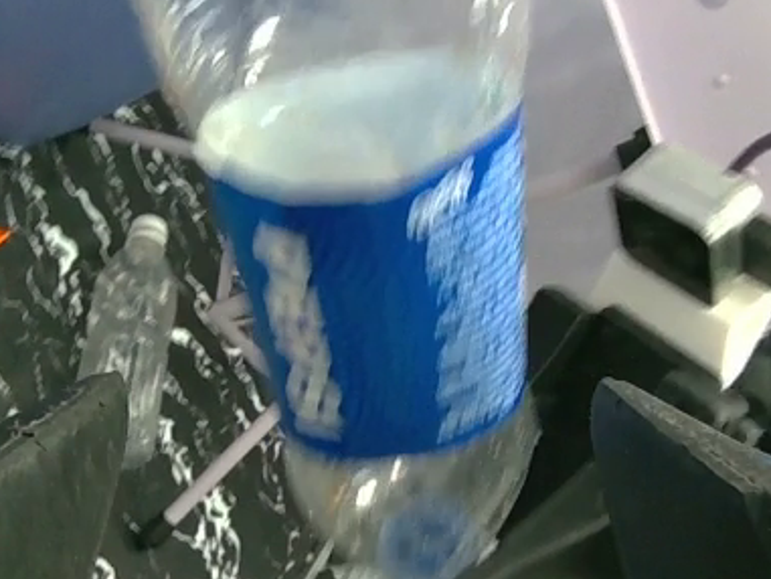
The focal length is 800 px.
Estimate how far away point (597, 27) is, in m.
0.700
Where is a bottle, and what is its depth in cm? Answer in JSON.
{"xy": [132, 306], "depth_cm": 60.6}
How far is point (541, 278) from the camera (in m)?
0.796
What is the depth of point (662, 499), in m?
0.114
